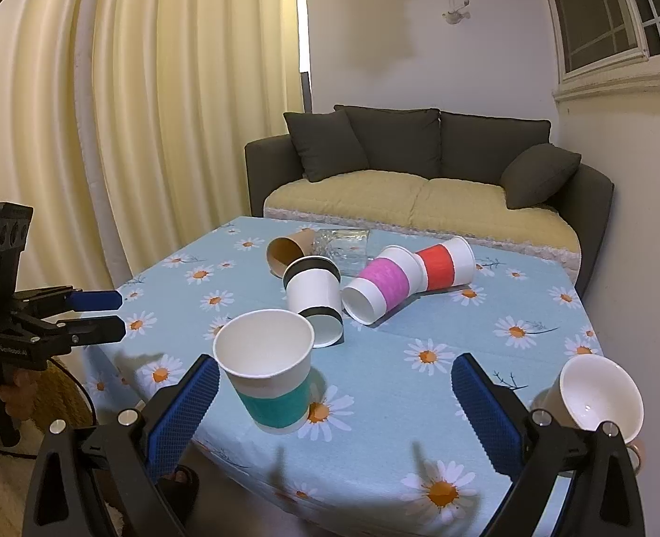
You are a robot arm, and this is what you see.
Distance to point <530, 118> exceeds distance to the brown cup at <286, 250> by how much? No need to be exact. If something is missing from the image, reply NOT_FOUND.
553 millimetres

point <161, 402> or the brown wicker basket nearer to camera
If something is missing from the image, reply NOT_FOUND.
NOT_FOUND

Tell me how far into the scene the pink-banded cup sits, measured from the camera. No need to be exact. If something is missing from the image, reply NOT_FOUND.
326 millimetres

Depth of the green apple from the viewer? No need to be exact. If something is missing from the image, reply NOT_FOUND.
NOT_FOUND

